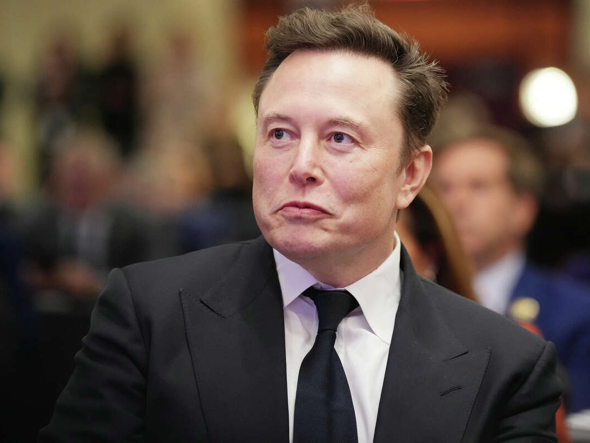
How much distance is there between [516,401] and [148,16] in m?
19.6

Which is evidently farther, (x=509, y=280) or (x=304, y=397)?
(x=509, y=280)

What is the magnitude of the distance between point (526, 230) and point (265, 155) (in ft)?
16.8

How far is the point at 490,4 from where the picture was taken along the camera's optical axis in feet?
79.4

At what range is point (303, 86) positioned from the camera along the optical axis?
3971 mm

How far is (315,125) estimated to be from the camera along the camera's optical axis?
3.93 m

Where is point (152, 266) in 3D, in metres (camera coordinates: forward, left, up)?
(4.23, 0.35, -0.11)

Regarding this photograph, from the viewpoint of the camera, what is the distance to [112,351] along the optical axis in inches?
153

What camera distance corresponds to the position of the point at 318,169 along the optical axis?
3.90 m

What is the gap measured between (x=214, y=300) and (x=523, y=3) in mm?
20270

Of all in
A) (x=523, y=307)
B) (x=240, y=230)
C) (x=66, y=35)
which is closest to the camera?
(x=523, y=307)

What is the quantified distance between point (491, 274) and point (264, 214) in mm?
4523

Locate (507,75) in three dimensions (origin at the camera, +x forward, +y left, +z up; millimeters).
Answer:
(24353, -3025, 2070)

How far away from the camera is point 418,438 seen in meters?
3.97

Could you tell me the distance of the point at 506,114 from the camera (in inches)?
966

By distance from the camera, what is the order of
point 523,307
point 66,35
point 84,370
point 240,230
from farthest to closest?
1. point 66,35
2. point 240,230
3. point 523,307
4. point 84,370

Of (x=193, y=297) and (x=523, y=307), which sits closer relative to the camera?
(x=193, y=297)

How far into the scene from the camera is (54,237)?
485 inches

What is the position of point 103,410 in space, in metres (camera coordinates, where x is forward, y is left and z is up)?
(3.77, 0.42, -0.41)

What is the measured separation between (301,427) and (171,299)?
1.53 feet

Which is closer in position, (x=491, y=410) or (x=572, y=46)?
(x=491, y=410)

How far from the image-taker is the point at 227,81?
24211 mm

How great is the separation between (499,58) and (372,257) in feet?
67.7
